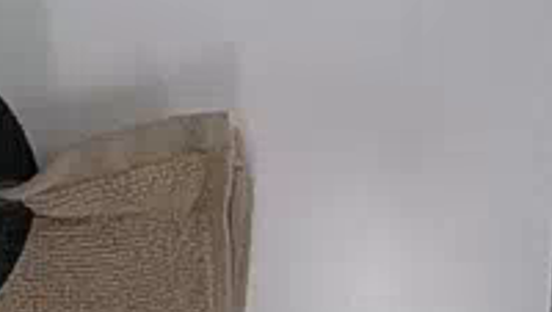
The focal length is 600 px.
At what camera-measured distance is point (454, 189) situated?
0.291 meters

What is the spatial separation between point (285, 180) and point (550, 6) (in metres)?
0.156

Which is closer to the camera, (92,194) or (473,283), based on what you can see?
(92,194)

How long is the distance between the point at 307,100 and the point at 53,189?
10.6 cm

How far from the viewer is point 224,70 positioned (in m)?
0.227

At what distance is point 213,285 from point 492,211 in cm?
15.5

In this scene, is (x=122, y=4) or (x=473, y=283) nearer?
(x=122, y=4)

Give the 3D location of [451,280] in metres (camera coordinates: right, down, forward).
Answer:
(0.087, 0.063, 0.304)

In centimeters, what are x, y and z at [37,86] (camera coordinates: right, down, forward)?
(-8.1, -2.3, 19.7)

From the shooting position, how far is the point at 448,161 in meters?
0.286

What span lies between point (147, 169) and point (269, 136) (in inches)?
2.18

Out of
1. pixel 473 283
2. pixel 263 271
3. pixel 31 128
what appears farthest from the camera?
pixel 473 283

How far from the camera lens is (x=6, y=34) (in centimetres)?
19.0

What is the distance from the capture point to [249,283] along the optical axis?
25.1 cm

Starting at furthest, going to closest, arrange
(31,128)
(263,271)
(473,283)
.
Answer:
1. (473,283)
2. (263,271)
3. (31,128)

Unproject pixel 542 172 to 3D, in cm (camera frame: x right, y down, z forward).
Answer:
(13.6, 0.9, 31.7)

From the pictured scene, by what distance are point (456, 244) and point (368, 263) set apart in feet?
0.171

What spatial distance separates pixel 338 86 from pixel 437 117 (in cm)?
5.6

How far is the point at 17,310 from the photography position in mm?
200

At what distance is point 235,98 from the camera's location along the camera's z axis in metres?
0.231

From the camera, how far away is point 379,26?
0.253 metres

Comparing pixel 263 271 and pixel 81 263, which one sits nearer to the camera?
pixel 81 263

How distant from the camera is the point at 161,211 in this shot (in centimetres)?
21.3
